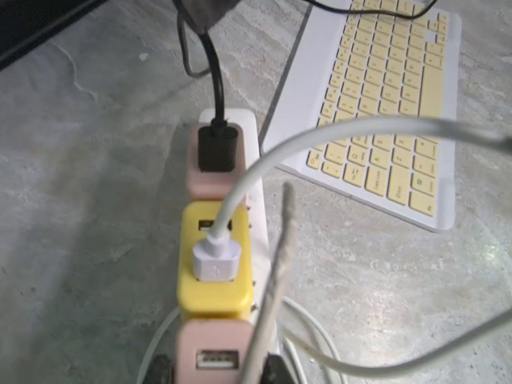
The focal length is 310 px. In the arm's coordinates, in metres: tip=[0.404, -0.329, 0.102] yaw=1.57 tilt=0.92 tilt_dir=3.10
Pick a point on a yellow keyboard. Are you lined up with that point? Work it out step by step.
Yellow keyboard: at (393, 59)
Spot straight below the gripper: (214, 369)
Gap right in the image ≈ 0.175 m
Gap up in the image ≈ 0.238 m
Image right, in the arm's axes = (cos(yaw), sin(yaw)) = (cos(1.57), sin(1.57)) = (0.001, 1.000)
Image up, in the arm's axes = (-sin(yaw), cos(yaw)) = (-1.000, 0.001)
Move = gap right · image right + gap up · image up = 0.175 · (0.001, 1.000) + 0.238 · (-1.000, 0.001) = (-0.238, 0.175) m
Target = tip + move = (0.404, -0.329) + (-0.238, 0.175) = (0.166, -0.154) m
Distance to move = √((-0.238)² + 0.175²) = 0.295 m
Lined up (within 0.02 m)? 0.295 ≥ 0.02, so no
